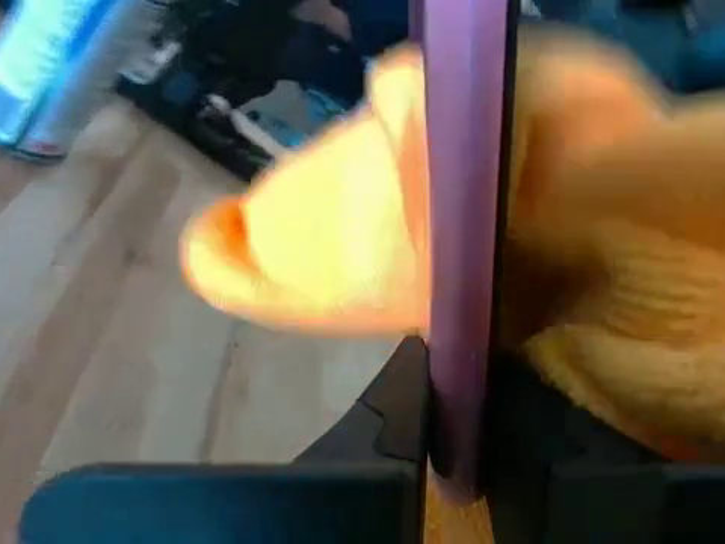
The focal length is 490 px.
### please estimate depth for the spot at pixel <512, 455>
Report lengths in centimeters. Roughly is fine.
around 7 centimeters

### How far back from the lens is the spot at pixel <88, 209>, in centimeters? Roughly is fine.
around 40 centimeters

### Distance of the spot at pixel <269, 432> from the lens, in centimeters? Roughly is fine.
around 37 centimeters

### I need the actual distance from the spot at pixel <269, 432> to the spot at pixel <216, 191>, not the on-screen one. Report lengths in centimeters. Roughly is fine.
around 29 centimeters

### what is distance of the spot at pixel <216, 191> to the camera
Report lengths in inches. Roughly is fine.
around 22 inches

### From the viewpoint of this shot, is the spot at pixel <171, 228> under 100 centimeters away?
yes

